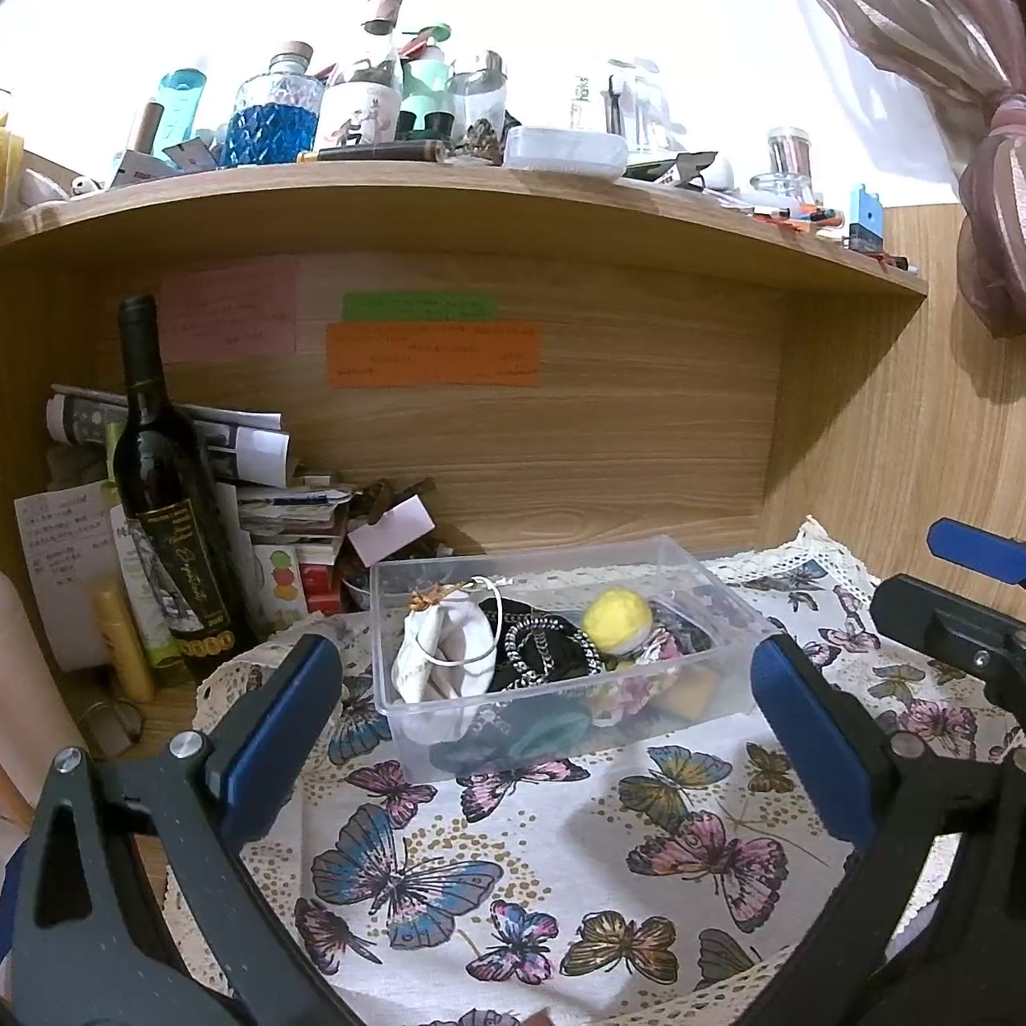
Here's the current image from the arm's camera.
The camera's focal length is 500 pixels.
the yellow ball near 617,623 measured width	4.4 cm
